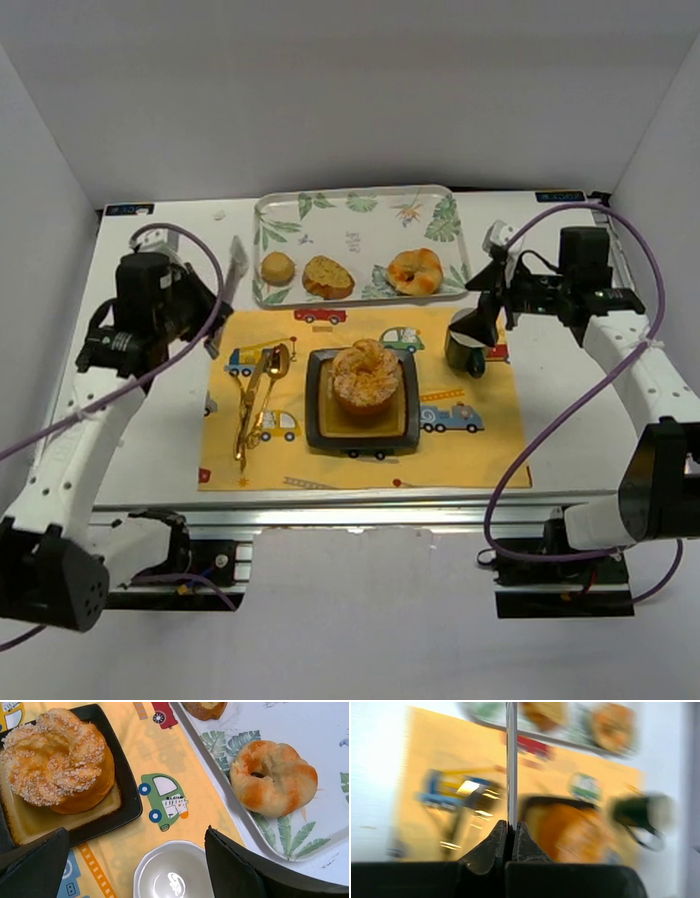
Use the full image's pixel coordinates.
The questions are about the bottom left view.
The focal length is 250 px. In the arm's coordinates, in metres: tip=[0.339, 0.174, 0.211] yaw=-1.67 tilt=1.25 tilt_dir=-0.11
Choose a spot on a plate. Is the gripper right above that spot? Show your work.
Plate: at (127, 809)
Where the gripper would land: (138, 857)
Offset right in the picture ≈ -0.016 m
Offset up in the picture ≈ 0.076 m
Picture right, in the arm's axes = (cos(yaw), sin(yaw)) = (cos(-1.67), sin(-1.67)) = (-0.099, -0.995)
Picture up, in the arm's axes = (-sin(yaw), cos(yaw)) = (0.995, -0.099)
Move = offset right * picture right + offset up * picture up = -0.016 * (-0.099, -0.995) + 0.076 * (0.995, -0.099) = (0.077, 0.008) m
New position = tip + move = (0.339, 0.174) + (0.077, 0.008) = (0.416, 0.182) m
Length of the move = sqrt(0.077^2 + 0.008^2) = 0.077 m
Lined up (within 0.02 m)? 0.077 >= 0.02, so no
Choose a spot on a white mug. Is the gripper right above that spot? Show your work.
White mug: at (176, 890)
Where the gripper would land: (138, 857)
Offset right in the picture ≈ 0.047 m
Offset up in the picture ≈ -0.024 m
Picture right, in the arm's axes = (cos(yaw), sin(yaw)) = (cos(-1.67), sin(-1.67)) = (-0.099, -0.995)
Picture up, in the arm's axes = (-sin(yaw), cos(yaw)) = (0.995, -0.099)
Move = offset right * picture right + offset up * picture up = 0.047 * (-0.099, -0.995) + (-0.024) * (0.995, -0.099) = (-0.029, -0.044) m
New position = tip + move = (0.339, 0.174) + (-0.029, -0.044) = (0.310, 0.130) m
Length of the move = sqrt((-0.029)^2 + (-0.044)^2) = 0.053 m
Lined up (within 0.02 m)? 0.053 >= 0.02, so no
